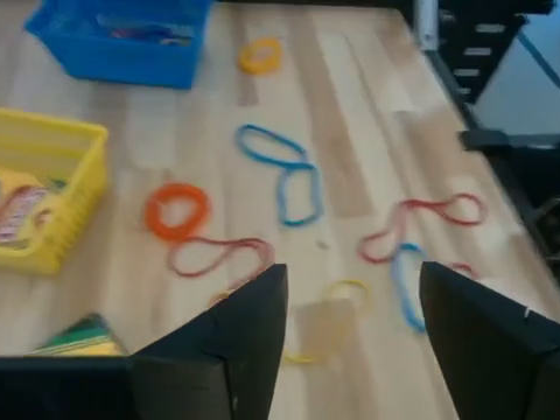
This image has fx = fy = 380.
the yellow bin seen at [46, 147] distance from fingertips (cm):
30.2
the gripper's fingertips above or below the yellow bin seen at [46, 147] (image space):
below
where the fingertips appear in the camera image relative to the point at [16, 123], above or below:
below
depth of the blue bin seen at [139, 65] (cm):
37.4
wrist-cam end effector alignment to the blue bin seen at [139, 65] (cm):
19.6 left; 6.6 up
